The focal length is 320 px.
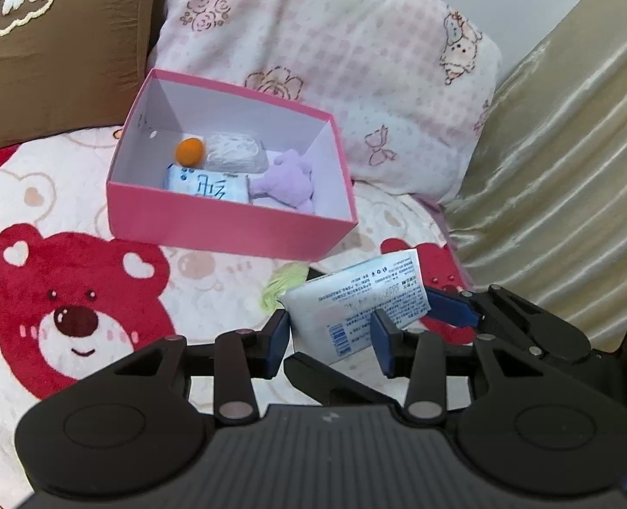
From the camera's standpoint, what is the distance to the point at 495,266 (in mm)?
782

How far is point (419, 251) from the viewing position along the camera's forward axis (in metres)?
0.564

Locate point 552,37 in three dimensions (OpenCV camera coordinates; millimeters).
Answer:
(676, -615, 562)

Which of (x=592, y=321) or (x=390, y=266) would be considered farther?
(x=592, y=321)

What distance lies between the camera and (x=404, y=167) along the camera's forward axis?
564 millimetres

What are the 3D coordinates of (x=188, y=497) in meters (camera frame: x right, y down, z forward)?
(-0.021, 0.041, 0.039)

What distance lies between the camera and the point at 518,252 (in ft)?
2.380

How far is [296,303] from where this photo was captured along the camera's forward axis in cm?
14.3

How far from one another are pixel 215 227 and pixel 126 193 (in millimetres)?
108

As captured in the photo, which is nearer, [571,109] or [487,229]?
[571,109]

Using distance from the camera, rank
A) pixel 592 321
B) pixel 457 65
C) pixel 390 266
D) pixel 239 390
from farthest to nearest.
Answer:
pixel 592 321 > pixel 457 65 > pixel 390 266 > pixel 239 390

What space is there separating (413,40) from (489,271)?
63.4 cm

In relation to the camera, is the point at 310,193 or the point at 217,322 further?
the point at 310,193

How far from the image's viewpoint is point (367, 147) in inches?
20.75

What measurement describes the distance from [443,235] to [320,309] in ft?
1.760

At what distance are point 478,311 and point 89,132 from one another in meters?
0.512

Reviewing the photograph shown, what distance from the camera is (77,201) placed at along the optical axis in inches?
12.77

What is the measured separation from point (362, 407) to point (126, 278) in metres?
0.344

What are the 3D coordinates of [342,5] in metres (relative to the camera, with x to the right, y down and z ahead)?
(0.037, -0.357, 0.361)

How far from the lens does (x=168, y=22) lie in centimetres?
33.5

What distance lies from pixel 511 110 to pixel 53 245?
105.0cm

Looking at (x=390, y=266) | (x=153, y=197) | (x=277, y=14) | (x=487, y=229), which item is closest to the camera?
(x=390, y=266)

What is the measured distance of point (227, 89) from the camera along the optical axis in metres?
0.394
